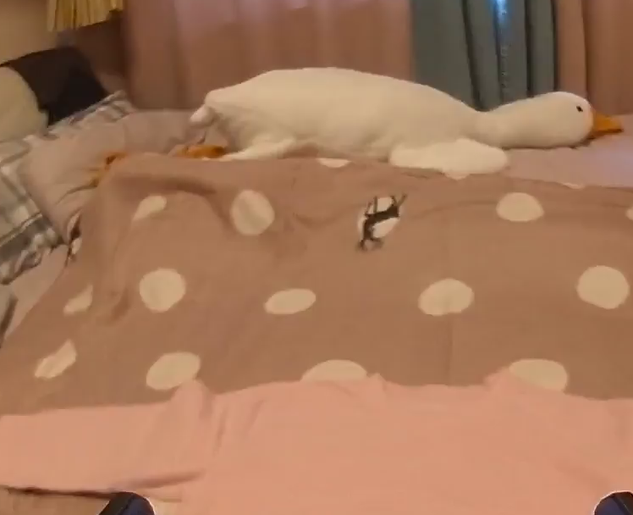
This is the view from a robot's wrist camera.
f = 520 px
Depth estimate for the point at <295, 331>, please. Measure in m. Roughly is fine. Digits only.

0.63

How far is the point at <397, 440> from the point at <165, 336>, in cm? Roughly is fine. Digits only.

36

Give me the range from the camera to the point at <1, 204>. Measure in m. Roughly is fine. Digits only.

1.03

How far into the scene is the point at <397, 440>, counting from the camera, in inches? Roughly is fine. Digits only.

17

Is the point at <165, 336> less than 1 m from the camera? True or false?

True.

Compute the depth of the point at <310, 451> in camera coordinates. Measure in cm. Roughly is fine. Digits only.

43

